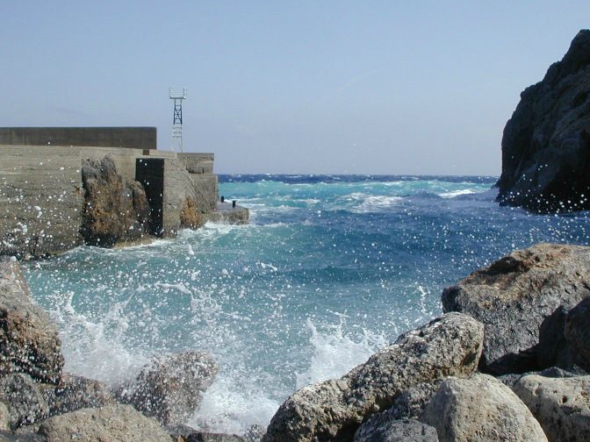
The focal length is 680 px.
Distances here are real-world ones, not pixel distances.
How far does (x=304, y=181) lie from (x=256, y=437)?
2845 inches

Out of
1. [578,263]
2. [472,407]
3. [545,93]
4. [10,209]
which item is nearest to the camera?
[472,407]

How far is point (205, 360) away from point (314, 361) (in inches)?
40.0

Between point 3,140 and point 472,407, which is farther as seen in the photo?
point 3,140

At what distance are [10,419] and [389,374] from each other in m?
2.38

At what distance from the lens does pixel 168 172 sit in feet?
43.3

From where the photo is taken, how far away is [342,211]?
2514cm

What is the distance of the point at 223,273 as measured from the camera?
1028cm

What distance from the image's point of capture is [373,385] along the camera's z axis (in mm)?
3274

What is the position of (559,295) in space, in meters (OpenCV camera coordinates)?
(1.88, 0.53, 4.85)

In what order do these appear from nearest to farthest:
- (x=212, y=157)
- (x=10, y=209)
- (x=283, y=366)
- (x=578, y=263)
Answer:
(x=578, y=263) → (x=283, y=366) → (x=10, y=209) → (x=212, y=157)

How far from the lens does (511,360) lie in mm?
4389

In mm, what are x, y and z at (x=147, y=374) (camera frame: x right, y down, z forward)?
(-1182, 1232, 5488)

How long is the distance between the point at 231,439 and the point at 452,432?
2.02 m

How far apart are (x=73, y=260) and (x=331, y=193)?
3569 centimetres

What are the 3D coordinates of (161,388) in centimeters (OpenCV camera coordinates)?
(-104, 132, 535)

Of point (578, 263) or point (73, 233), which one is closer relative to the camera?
point (578, 263)

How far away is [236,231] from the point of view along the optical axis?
52.8 feet

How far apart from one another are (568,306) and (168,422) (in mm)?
2985

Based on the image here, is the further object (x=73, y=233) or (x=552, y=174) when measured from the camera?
(x=552, y=174)

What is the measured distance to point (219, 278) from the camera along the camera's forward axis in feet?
32.5

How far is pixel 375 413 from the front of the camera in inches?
125

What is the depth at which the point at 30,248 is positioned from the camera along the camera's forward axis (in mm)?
10564
